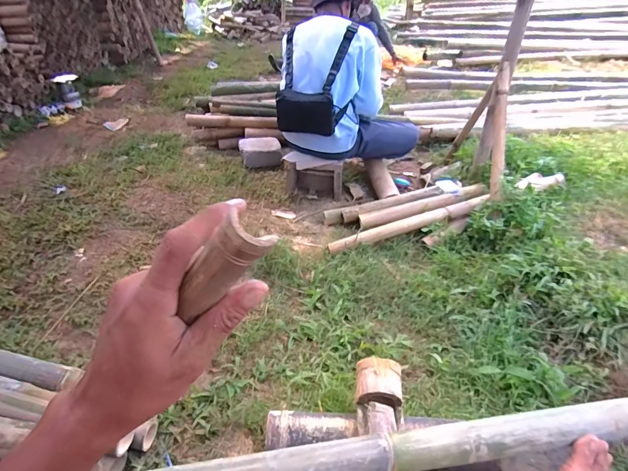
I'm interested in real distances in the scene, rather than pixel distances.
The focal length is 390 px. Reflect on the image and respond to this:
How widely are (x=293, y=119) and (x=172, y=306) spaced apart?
146.0 cm

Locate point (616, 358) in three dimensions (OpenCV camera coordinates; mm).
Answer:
(703, 286, 900)

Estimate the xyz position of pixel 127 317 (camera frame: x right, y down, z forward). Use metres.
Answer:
(-0.114, 0.050, 0.236)

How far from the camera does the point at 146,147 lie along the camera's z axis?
88.69 inches

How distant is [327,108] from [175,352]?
4.621ft

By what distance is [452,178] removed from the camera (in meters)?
1.69

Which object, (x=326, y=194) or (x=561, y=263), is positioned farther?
(x=326, y=194)

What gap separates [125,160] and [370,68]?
138.1 centimetres

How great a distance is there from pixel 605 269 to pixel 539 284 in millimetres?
206

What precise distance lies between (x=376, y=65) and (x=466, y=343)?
45.85 inches

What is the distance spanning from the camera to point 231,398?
91.7 cm

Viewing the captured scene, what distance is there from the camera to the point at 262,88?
2.35 meters

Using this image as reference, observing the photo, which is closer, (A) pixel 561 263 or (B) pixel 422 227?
(A) pixel 561 263

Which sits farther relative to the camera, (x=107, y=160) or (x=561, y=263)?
(x=107, y=160)

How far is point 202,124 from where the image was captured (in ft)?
7.30

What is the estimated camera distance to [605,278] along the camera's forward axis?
3.517 feet

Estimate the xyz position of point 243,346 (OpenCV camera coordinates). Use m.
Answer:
(-0.191, 0.300, 1.045)

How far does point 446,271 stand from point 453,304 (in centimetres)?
14.6

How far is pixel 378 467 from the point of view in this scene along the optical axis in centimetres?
57.7

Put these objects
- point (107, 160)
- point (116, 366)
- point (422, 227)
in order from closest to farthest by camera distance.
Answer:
point (116, 366) → point (422, 227) → point (107, 160)

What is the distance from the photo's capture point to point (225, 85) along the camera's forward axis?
2.31 metres

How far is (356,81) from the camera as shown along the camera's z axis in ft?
5.20

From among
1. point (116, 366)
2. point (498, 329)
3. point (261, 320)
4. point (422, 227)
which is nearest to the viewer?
point (116, 366)
